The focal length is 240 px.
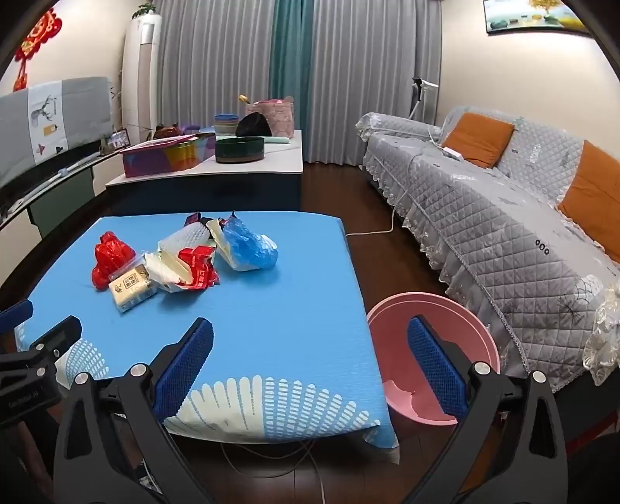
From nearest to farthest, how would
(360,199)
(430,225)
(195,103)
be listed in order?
(430,225) → (360,199) → (195,103)

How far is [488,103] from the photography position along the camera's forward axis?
1113mm

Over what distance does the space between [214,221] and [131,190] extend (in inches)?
15.45

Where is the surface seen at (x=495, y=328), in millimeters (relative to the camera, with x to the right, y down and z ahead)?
(494, 198, 469)

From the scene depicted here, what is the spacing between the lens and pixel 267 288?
0.347 m

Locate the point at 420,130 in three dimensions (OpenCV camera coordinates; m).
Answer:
(0.907, -1.019, 1.613)

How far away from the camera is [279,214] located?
1.820 feet

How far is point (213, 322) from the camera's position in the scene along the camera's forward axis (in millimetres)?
286

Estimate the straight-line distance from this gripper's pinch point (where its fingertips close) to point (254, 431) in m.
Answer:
0.156

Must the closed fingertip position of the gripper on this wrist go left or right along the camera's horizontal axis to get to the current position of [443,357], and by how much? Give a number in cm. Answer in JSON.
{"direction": "right", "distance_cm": 4.8}

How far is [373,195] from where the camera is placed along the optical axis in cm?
163.6

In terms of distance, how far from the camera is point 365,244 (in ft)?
3.556

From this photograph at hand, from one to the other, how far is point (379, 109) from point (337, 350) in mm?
2419

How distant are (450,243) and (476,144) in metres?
0.926

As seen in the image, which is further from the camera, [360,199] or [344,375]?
[360,199]

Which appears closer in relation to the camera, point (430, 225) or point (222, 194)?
point (222, 194)

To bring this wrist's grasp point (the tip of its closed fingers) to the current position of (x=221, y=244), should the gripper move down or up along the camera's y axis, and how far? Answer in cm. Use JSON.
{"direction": "up", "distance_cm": 5.2}

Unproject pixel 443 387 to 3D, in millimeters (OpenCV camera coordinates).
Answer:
(49, 48, 67)

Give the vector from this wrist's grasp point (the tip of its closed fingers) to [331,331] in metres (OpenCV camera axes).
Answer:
(0.027, 0.061, 0.159)

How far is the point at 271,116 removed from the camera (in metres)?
0.915

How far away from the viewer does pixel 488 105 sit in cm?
111.2

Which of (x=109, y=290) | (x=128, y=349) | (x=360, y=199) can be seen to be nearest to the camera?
(x=128, y=349)

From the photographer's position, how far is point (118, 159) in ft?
4.228

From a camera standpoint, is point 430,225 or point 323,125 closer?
point 430,225

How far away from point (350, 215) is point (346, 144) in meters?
1.247

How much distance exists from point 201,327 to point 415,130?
2059 millimetres

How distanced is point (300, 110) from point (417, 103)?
1141mm
